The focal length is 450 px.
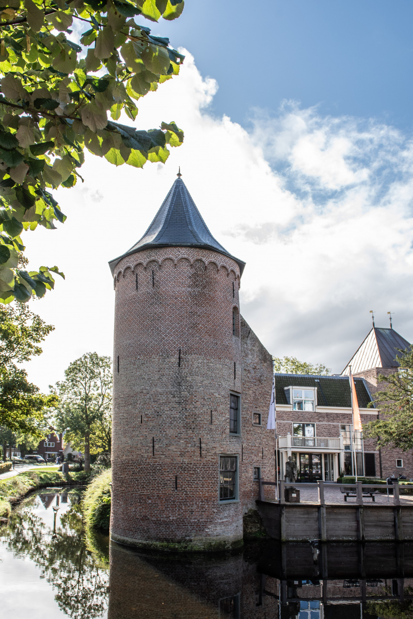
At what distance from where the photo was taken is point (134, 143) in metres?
3.03

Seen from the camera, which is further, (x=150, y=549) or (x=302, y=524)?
(x=302, y=524)

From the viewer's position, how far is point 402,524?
1587 cm

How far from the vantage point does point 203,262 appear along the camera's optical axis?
48.2 ft

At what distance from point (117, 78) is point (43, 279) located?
1818mm

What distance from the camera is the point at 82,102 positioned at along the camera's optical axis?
3.04m

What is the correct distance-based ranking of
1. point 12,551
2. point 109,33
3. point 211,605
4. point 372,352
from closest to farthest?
point 109,33, point 211,605, point 12,551, point 372,352

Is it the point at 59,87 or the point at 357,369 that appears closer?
the point at 59,87

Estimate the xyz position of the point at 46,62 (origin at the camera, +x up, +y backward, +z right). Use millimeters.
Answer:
(2017, -3684, -1305)

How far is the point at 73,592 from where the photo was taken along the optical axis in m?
9.33

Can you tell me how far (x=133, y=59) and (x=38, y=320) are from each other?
16.4 metres

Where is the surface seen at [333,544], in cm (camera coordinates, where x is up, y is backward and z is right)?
(-782, -1497, 422)

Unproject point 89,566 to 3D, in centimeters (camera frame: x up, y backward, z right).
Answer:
(-638, -1119, -290)

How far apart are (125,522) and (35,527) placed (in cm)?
485

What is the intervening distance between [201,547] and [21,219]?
38.8 feet

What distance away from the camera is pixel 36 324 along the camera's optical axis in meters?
17.8

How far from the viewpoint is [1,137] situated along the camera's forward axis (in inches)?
118

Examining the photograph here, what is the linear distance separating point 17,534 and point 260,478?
333 inches

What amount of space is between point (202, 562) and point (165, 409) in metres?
4.13

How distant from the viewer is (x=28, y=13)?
2.68 m

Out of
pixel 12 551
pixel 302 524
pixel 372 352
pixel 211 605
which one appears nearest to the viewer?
pixel 211 605

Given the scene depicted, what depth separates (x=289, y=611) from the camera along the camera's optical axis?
9109 millimetres

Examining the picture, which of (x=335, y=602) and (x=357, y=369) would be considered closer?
(x=335, y=602)
